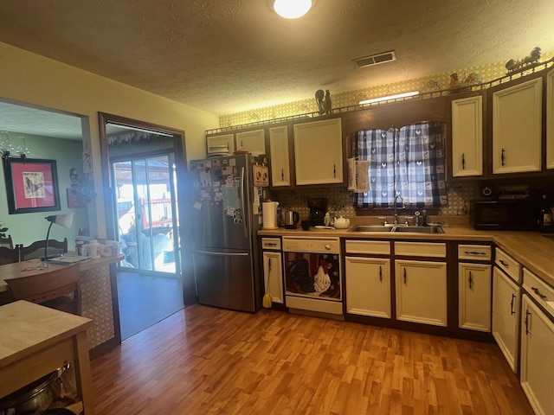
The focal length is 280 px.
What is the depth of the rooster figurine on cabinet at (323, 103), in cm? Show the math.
Opposite edges: (321, 89), (325, 113)
True size ≈ 28.1 cm
Apparent size = √((325 - 321)² + (113 - 89)²) = 24 px
Depth = focal length × true size / apparent size = 280 × 28.1 / 24 = 327.8 cm
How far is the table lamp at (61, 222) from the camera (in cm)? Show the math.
Opposite edges: (48, 215), (46, 259)
True size ≈ 32.5 cm
Apparent size = √((48 - 46)² + (259 - 215)²) = 44 px
Depth = focal length × true size / apparent size = 280 × 32.5 / 44 = 206.8 cm
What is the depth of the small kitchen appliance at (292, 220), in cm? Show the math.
Opposite edges: (291, 210), (291, 229)
True size ≈ 22.6 cm
Apparent size = 229 - 210 = 19 px
Depth = focal length × true size / apparent size = 280 × 22.6 / 19 = 333.1 cm
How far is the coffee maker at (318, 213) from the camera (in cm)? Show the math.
Opposite edges: (317, 197), (317, 225)
True size ≈ 32.8 cm
Apparent size = 225 - 197 = 28 px
Depth = focal length × true size / apparent size = 280 × 32.8 / 28 = 328.0 cm
